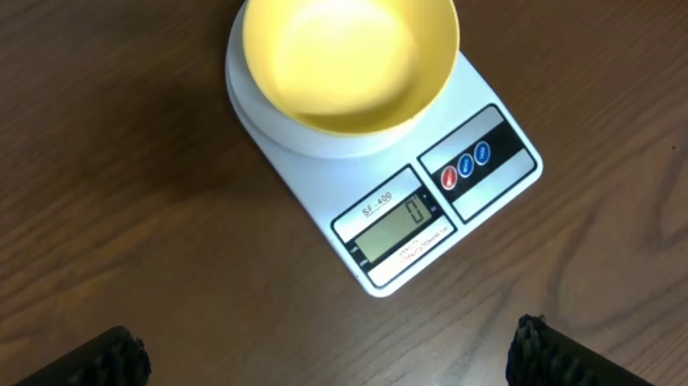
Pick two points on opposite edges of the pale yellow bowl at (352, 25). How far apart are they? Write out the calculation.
True size ≈ 11.7 cm
Opposite edges: (244, 48), (457, 48)
Size in pixels = 457 − 244 = 213 px
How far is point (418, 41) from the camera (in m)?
0.269
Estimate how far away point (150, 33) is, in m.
0.321
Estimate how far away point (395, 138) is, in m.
0.260
